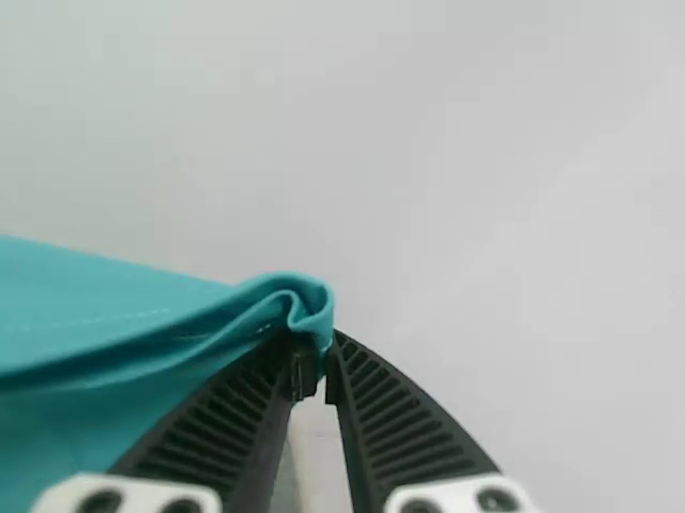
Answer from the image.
camera proximity pixel 201,475 vs pixel 12,161: Pixel 201,475.
pixel 553,223 observed depth: 42.1 centimetres.
distance camera to pixel 43,94: 42.7 centimetres.
3D distance between pixel 59,81 and pixel 185,252: 19.6 centimetres.
